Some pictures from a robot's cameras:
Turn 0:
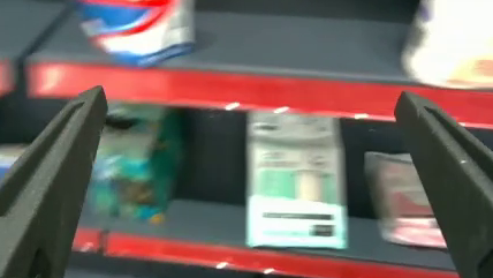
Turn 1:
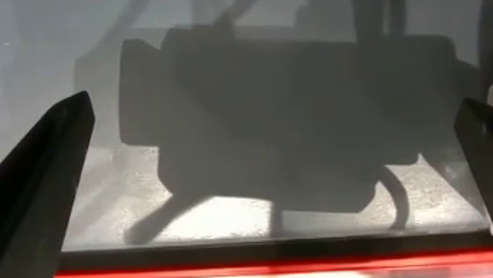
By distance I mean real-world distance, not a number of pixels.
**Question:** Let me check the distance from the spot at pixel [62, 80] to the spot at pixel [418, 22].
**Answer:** about 11 cm

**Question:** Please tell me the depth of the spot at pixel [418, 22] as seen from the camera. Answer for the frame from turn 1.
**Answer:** about 14 cm

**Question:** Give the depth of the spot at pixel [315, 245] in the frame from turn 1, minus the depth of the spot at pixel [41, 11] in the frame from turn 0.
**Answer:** -33 cm

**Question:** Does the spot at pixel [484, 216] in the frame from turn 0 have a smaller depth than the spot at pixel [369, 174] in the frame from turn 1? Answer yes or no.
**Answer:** yes

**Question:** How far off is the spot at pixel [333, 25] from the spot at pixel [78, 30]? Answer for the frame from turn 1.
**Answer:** about 8 cm

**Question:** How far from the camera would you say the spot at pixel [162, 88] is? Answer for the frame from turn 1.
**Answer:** about 15 cm

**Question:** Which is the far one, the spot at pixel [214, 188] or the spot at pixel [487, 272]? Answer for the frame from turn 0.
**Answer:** the spot at pixel [214, 188]

